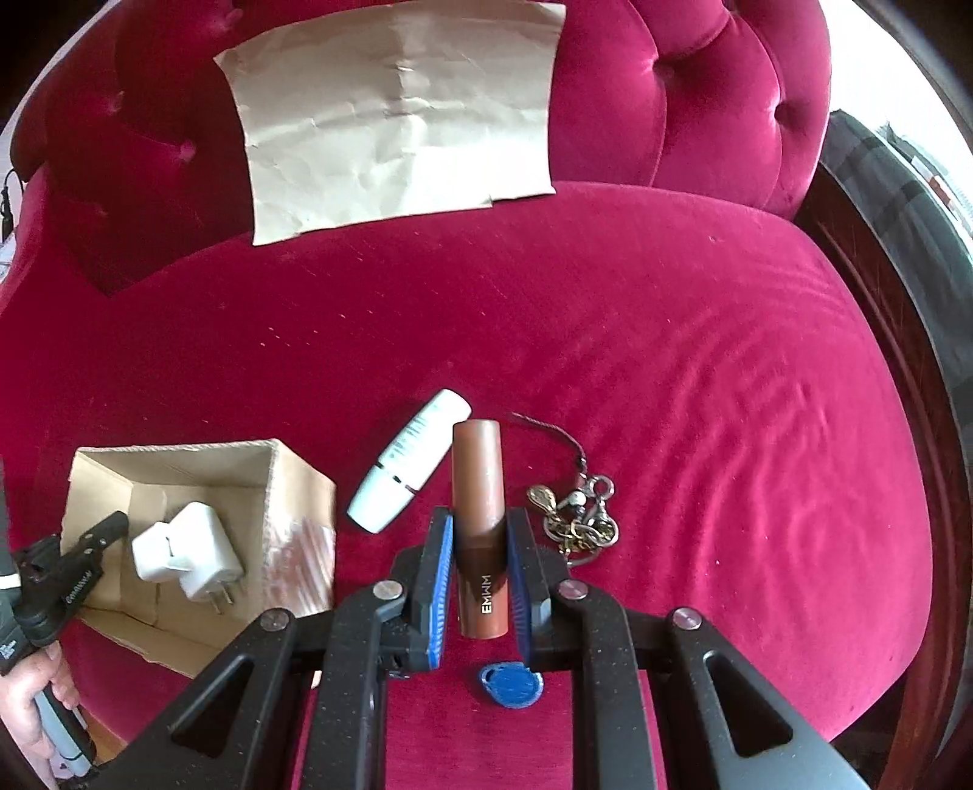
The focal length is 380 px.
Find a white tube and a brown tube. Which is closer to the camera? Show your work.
White tube: pixel (417, 451), depth ≈ 19.7 cm
Brown tube: pixel (478, 503), depth ≈ 11.0 cm
Compare the depths: 11.0 < 19.7
Closer to the camera: brown tube
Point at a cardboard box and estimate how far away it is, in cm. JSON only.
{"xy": [275, 505], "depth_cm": 13.7}
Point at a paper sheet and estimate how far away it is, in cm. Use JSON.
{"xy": [403, 108], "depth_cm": 25.8}
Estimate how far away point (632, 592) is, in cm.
17.9
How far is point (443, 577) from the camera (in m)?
0.083
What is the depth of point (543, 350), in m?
0.239
